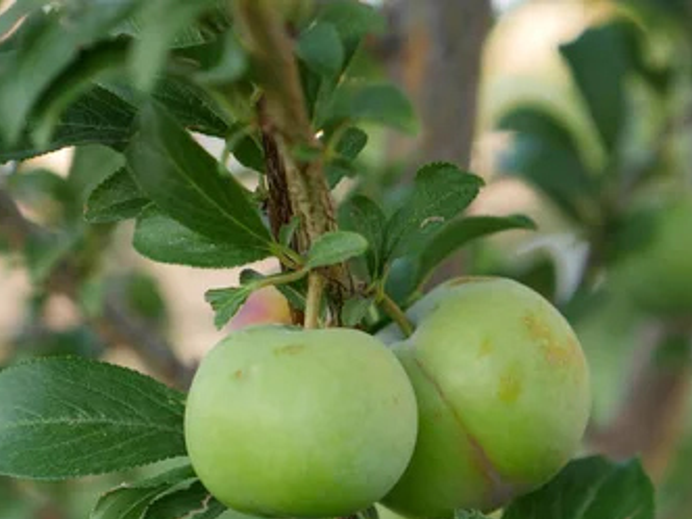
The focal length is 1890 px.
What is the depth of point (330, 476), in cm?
35.0
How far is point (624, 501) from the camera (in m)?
0.421
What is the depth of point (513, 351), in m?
0.374
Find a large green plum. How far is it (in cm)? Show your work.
Position in the image: (488, 397)
Edges: (451, 515), (513, 282)
Span in pixels = sqrt((513 - 451)**2 + (515 - 282)**2) = 241 px
Physical span ~ 4.8 cm
Distance = focal length * physical span / span in pixels = 1890 * 4.8 / 241 = 37.6 cm
